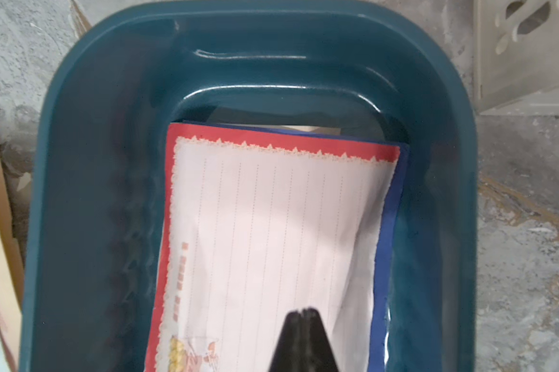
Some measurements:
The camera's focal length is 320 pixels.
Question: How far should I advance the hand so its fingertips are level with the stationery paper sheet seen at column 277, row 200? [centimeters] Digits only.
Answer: 6.7

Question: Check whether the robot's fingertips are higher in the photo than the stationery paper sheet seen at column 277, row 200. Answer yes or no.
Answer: no

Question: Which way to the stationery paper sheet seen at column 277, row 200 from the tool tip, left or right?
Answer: left

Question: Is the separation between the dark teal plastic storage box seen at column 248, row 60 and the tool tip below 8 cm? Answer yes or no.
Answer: no

